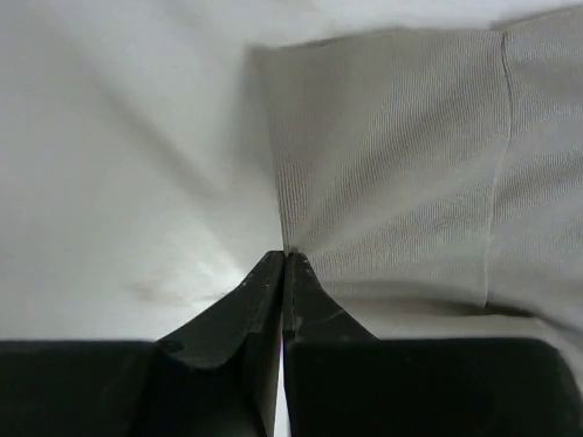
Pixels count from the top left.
Input: Is the camera closer to the spot at pixel (205, 292) than to the spot at pixel (98, 29)?
Output: No
Input: How long would a straight line from the spot at pixel (84, 328) to the spot at pixel (205, 292) be? [centimeters] Roughly is fine.
Output: Approximately 5 cm
Input: Depth of the spot at pixel (562, 328) from the viewer? [centimeters] Roughly is fine.
Output: Approximately 25 cm
Input: Length of the straight line joining the spot at pixel (409, 171) and the spot at pixel (98, 29)? [centimeters] Roughly is fine.
Output: Approximately 13 cm
Input: Please tell me the depth of the spot at pixel (84, 328) as seen from the camera. [centimeters] Roughly is fine.
Output: Approximately 19 cm
Input: What's the depth to the spot at pixel (182, 140)? [centimeters] Roughly is fine.
Output: Approximately 17 cm
Input: What is the distance between the camera and the spot at pixel (146, 298)? [centimeters] Roughly is fine.
Output: Approximately 19 cm
Input: How much distance separates the camera from the spot at pixel (409, 171)? [centimeters] Roughly is fine.
Output: Approximately 20 cm
